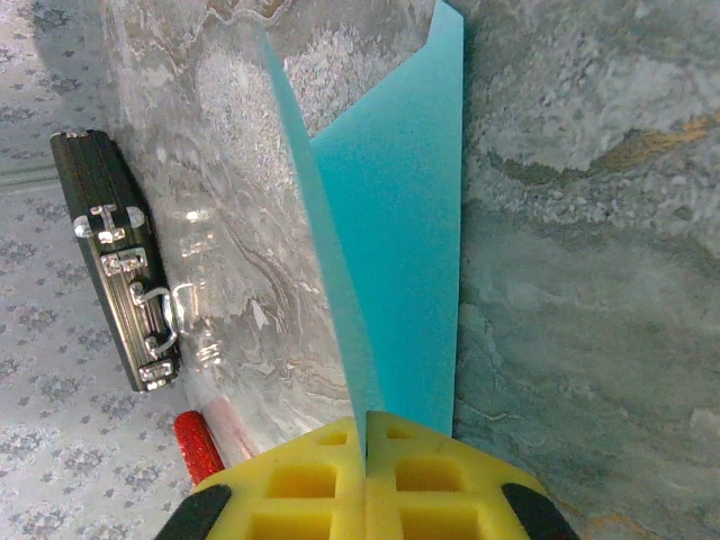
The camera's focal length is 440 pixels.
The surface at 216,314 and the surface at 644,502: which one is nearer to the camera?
the surface at 644,502
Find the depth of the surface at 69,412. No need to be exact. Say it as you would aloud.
six hundred fifty-one millimetres
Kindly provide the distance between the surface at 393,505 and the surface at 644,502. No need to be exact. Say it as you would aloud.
fifty-six millimetres
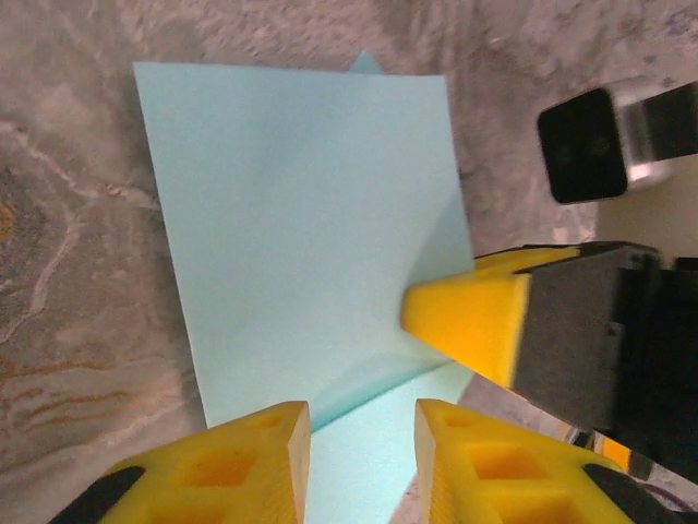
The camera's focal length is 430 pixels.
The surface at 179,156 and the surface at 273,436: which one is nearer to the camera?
the surface at 273,436
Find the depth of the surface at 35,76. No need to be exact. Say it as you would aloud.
seventy-seven millimetres
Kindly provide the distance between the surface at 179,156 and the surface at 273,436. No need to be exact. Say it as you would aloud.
sixty-five millimetres
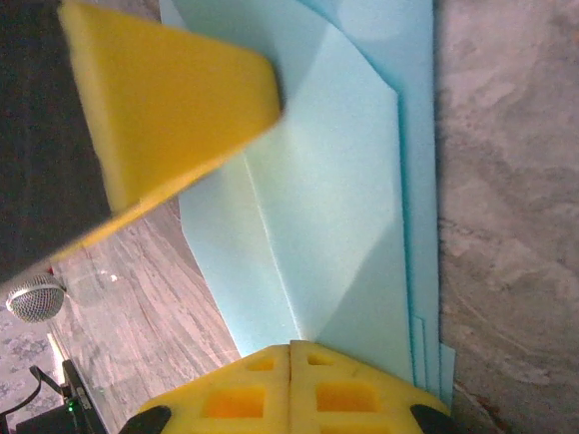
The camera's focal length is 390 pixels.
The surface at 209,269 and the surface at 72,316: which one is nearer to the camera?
the surface at 209,269
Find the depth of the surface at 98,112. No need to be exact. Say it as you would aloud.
sixty-three millimetres
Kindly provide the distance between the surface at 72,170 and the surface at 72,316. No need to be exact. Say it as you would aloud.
four hundred seventeen millimetres
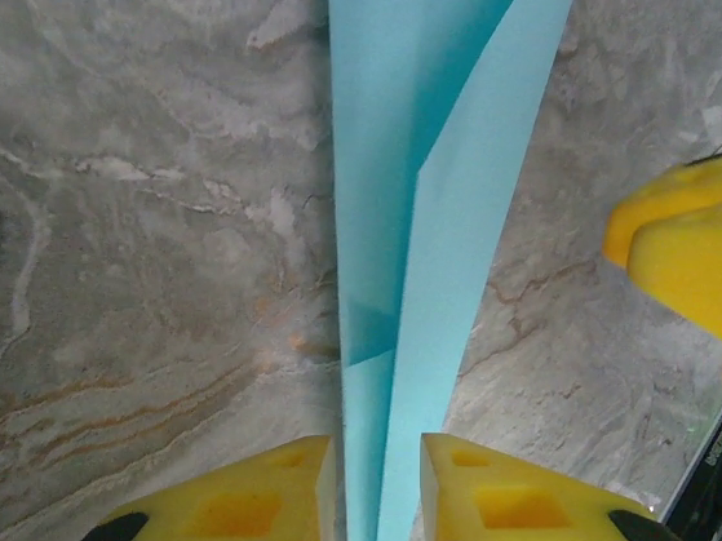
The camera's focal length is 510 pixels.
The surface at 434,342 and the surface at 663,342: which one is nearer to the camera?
the surface at 434,342
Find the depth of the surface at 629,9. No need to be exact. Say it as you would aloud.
one hundred eighty-five millimetres
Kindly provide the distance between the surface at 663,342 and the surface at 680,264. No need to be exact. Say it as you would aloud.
one hundred sixty-nine millimetres
